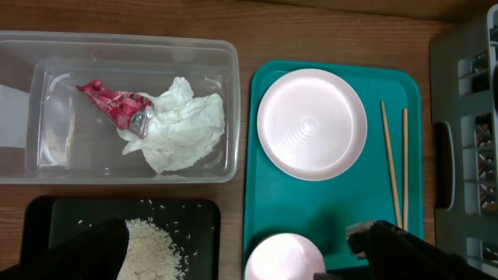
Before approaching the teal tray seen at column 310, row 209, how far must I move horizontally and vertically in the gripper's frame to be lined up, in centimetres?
right 10.1 cm and down 21.7 cm
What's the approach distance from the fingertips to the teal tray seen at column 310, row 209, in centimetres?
25.9 cm
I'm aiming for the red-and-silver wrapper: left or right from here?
left
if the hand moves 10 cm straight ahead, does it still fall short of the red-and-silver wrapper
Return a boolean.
true
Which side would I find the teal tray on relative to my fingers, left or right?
right
